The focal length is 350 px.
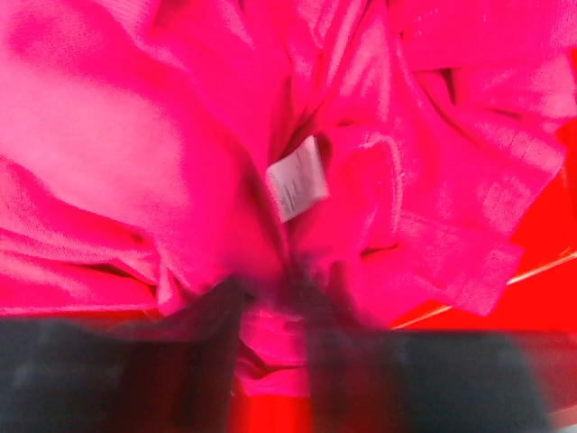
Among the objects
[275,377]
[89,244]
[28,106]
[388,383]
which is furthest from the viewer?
[275,377]

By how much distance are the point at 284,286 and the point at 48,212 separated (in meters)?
0.088

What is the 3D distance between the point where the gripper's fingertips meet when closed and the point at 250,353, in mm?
69

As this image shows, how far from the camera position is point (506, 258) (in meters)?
0.184

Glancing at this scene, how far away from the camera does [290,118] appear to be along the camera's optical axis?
137mm

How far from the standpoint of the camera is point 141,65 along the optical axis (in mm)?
100

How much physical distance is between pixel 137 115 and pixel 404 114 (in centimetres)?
11.2

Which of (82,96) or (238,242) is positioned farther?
(238,242)

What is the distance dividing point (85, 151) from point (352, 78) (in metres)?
0.098

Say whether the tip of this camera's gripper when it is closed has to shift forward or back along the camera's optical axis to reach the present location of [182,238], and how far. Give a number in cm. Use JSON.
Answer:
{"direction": "back", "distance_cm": 3.0}

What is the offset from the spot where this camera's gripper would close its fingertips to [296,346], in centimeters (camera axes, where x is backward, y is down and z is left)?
(-2.9, 4.7, -1.0)

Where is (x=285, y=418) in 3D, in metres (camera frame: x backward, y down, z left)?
(-0.225, 0.128, 0.001)

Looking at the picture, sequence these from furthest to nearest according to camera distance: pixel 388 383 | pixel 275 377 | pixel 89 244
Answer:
pixel 275 377 > pixel 89 244 > pixel 388 383

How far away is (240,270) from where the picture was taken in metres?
0.130

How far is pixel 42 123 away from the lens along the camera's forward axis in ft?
0.325

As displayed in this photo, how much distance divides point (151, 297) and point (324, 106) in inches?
4.26

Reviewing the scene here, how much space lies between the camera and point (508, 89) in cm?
14.0

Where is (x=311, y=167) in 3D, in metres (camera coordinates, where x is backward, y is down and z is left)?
(-0.134, -0.020, -0.009)

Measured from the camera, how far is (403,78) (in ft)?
0.487

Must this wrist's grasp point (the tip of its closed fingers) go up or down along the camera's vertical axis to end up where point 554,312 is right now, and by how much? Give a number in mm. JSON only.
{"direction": "down", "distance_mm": 33}

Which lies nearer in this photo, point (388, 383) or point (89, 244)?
point (388, 383)

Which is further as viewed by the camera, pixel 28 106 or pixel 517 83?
pixel 517 83

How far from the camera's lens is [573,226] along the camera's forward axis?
194 mm

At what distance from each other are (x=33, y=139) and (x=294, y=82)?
0.283ft

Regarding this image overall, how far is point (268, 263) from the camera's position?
0.443 feet

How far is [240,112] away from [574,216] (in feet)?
0.626

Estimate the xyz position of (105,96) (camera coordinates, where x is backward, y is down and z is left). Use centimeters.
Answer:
(-9.9, -3.5, 5.2)
